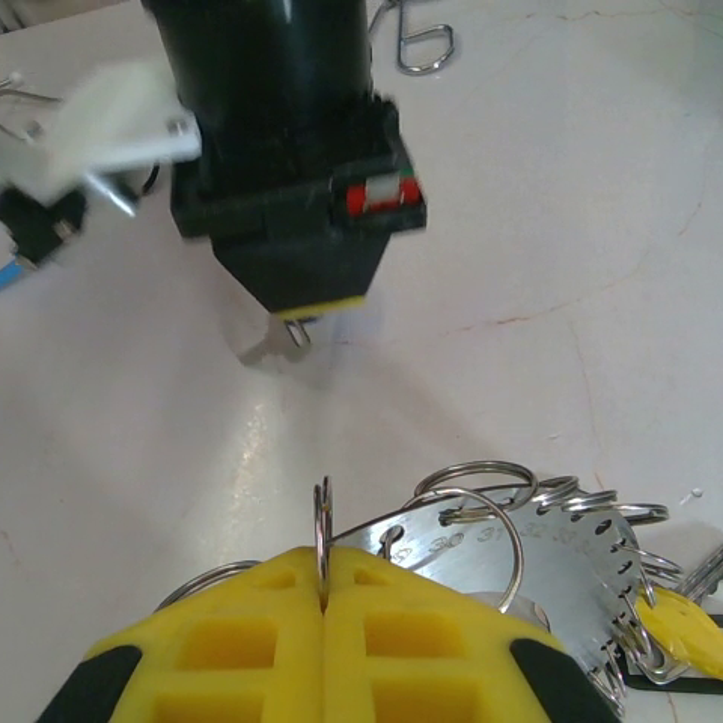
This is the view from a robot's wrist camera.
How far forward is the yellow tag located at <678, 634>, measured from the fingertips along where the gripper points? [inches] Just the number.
1.9
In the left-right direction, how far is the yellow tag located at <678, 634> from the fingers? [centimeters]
right by 10.0
